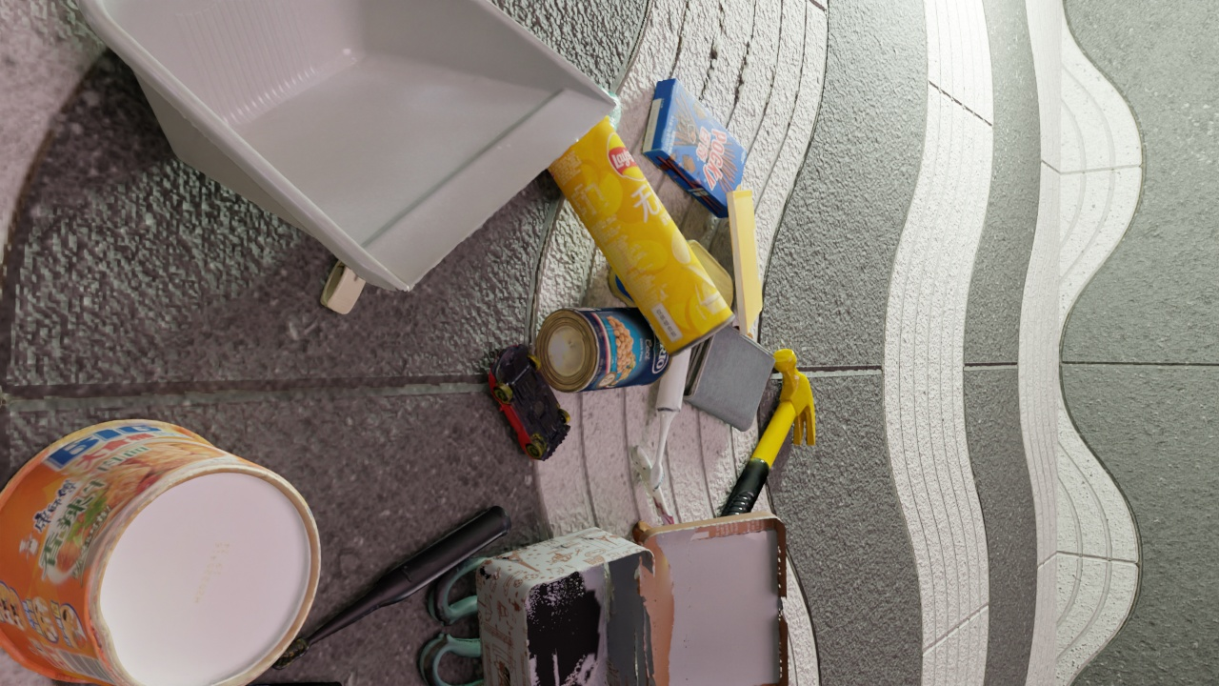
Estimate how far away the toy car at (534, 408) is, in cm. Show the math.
Opposite edges: (493, 354), (553, 453)
Actual span parallel to the image plane ≈ 9.8 cm
Span in pixels = √((553 − 493)² + (453 − 354)²) = 116 px
Focal length ≈ 870 px
Distance from the camera = focal length × actual span ÷ span in pixels = 870 × 9.8 ÷ 116 = 73.5 cm
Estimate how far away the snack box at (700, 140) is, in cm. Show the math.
Opposite edges: (658, 81), (725, 217)
Actual span parallel to the image plane ≈ 16.4 cm
Span in pixels = √((725 − 658)² + (217 − 81)²) = 152 px
Distance from the camera = focal length × actual span ÷ span in pixels = 870 × 16.4 ÷ 152 = 93.9 cm
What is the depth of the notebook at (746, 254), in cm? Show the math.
Opposite edges: (740, 190), (752, 336)
Actual span parallel to the image plane ≈ 16.1 cm
Span in pixels = √((752 − 740)² + (336 − 190)²) = 146 px
Distance from the camera = focal length × actual span ÷ span in pixels = 870 × 16.1 ÷ 146 = 95.9 cm
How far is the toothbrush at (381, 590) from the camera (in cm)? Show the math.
Opposite edges: (272, 666), (506, 514)
Actual span parallel to the image plane ≈ 20.6 cm
Span in pixels = √((506 − 272)² + (666 − 514)²) = 279 px
Distance from the camera = focal length × actual span ÷ span in pixels = 870 × 20.6 ÷ 279 = 64.2 cm
